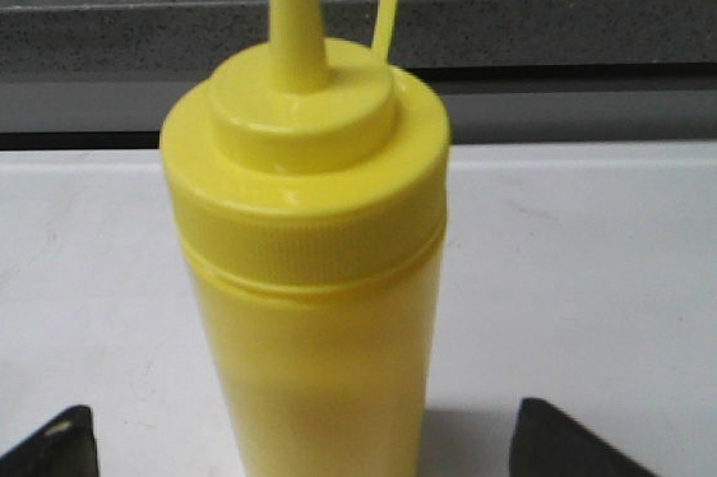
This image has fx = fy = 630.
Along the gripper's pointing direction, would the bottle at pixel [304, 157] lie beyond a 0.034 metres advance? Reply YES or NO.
NO
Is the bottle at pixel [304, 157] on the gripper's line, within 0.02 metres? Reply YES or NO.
NO
